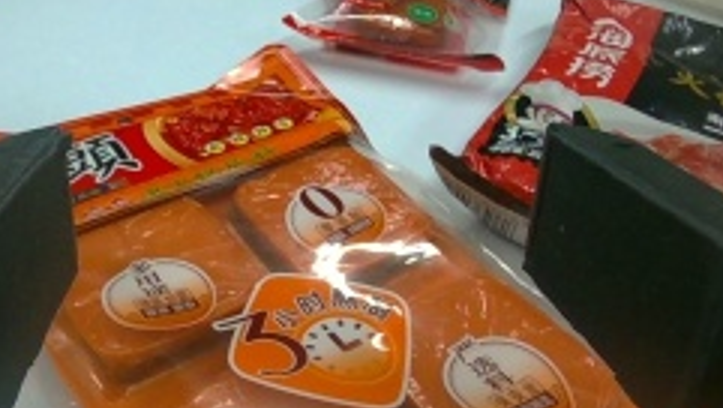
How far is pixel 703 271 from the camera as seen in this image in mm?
80

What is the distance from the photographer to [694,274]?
3.18 inches

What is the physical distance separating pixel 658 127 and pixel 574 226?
0.671 feet

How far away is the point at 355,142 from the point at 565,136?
18.2cm

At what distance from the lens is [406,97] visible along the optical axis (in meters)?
0.333

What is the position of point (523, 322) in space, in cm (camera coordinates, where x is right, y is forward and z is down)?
(4.8, 20.9, 3.6)

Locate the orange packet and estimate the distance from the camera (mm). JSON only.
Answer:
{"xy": [304, 337], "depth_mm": 191}

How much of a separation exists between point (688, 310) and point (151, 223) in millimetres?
181

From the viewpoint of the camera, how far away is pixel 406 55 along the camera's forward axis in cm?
34.4

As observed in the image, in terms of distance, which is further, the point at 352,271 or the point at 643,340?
the point at 352,271

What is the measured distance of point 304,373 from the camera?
17.8 centimetres

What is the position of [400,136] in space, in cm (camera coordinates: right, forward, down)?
(1.7, 30.7, -3.1)

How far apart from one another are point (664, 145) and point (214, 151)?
0.589ft

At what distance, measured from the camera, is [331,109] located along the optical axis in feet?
0.999

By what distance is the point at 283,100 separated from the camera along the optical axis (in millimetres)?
310

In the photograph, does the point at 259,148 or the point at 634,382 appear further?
the point at 259,148

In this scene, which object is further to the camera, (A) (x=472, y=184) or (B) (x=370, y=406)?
(A) (x=472, y=184)

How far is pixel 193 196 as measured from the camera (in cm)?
23.9
